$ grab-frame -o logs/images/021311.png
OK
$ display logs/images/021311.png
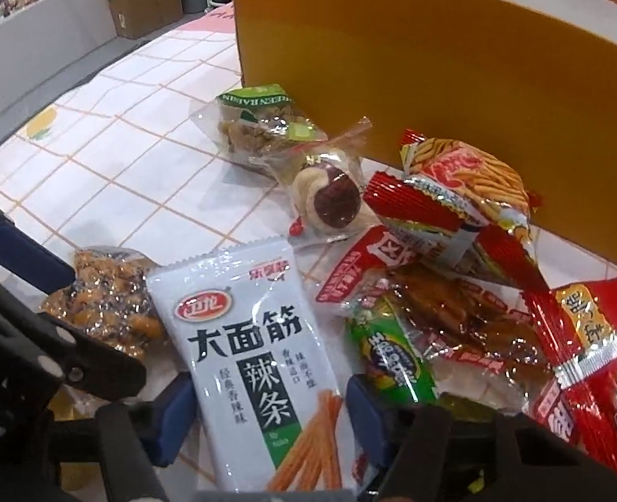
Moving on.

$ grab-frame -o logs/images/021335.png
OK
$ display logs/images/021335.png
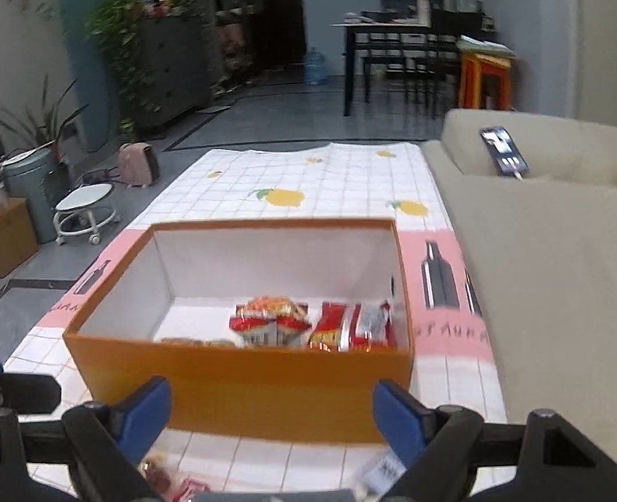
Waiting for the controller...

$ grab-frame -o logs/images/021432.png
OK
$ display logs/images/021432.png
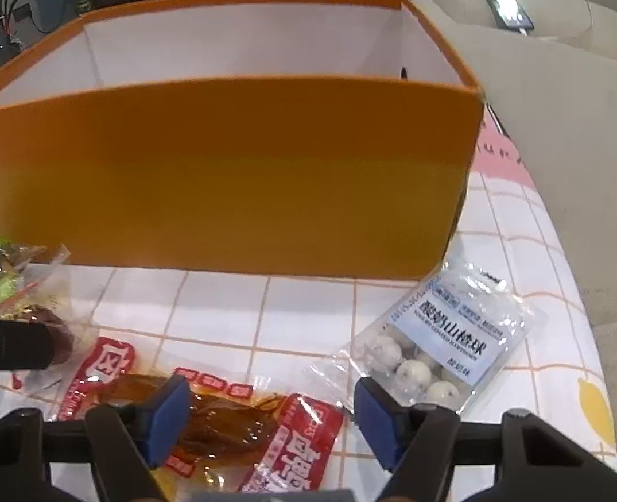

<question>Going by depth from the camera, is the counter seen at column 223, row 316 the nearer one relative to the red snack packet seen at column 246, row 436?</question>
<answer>Nope.</answer>
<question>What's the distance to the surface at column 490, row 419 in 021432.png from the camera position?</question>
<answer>It's about 176 mm away.</answer>
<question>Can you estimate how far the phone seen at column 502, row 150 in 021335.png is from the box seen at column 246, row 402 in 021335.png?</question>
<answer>Best guess: 882 mm.</answer>
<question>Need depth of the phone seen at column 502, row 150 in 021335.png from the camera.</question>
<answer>944 mm.</answer>
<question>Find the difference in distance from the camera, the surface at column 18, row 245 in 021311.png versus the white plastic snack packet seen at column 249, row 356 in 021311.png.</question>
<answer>23 mm behind.</answer>
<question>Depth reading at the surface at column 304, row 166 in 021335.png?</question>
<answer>I'd estimate 986 mm.</answer>
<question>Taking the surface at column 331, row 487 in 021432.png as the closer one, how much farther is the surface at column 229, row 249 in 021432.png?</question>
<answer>Around 64 mm, I think.</answer>
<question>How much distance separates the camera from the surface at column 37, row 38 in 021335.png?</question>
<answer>2006 mm from the camera.</answer>
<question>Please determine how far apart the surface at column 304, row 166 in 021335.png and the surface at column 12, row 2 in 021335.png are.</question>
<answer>Roughly 2227 mm.</answer>
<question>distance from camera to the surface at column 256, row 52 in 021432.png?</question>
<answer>The depth is 349 mm.</answer>
